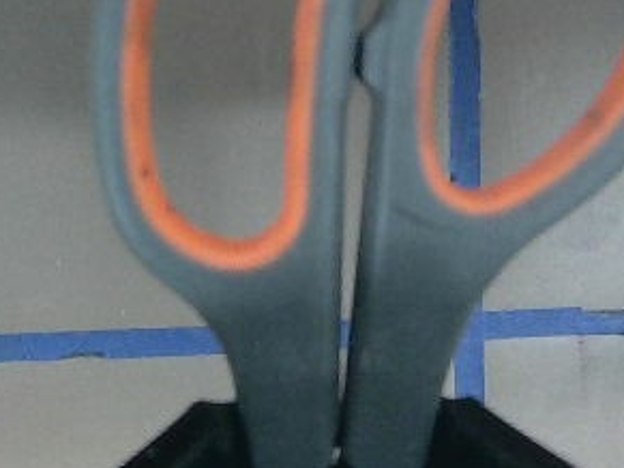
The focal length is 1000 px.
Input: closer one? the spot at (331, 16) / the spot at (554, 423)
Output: the spot at (331, 16)
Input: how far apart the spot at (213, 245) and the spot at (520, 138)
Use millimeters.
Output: 196 mm
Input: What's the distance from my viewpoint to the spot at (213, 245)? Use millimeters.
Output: 130 mm
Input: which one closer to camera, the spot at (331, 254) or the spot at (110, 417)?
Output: the spot at (331, 254)
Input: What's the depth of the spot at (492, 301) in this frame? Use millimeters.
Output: 322 mm
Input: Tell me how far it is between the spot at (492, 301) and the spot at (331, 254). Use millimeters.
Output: 201 mm
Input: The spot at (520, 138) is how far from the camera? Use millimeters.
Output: 308 mm
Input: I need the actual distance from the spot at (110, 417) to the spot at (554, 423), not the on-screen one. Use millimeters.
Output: 144 mm
